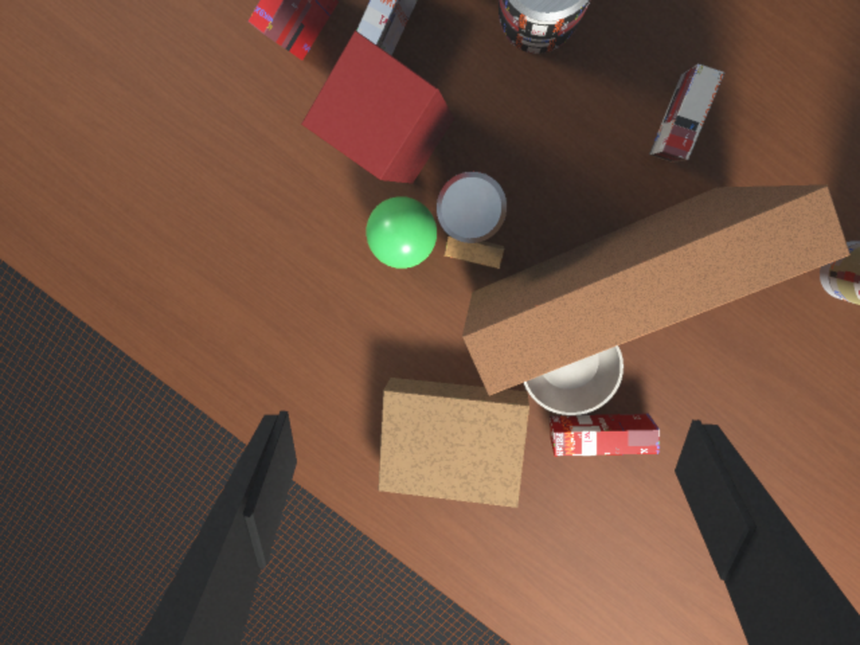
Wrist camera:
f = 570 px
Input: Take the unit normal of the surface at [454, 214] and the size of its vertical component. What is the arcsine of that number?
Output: 90 degrees
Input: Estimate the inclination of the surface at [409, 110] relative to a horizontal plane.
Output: 0 degrees
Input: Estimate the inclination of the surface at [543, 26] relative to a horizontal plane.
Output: 89 degrees
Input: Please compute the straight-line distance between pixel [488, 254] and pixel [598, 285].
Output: 16 cm
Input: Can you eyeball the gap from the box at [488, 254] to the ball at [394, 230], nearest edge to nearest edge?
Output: 1 cm
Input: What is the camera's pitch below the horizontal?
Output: 76 degrees
